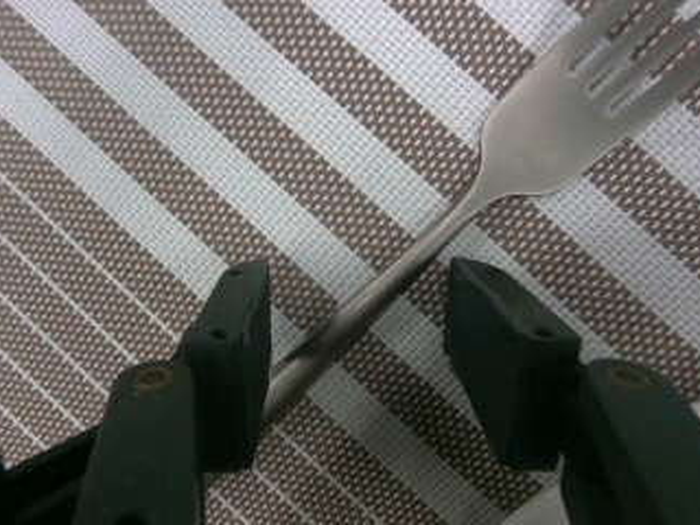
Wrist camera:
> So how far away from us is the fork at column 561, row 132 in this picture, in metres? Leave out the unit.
0.103
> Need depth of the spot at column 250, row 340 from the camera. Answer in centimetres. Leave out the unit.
7.5
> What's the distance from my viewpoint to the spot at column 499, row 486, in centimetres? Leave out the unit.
11.5
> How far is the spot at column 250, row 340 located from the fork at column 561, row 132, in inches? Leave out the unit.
3.1
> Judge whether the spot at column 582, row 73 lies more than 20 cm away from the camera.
nope
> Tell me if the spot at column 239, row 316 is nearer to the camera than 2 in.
nope
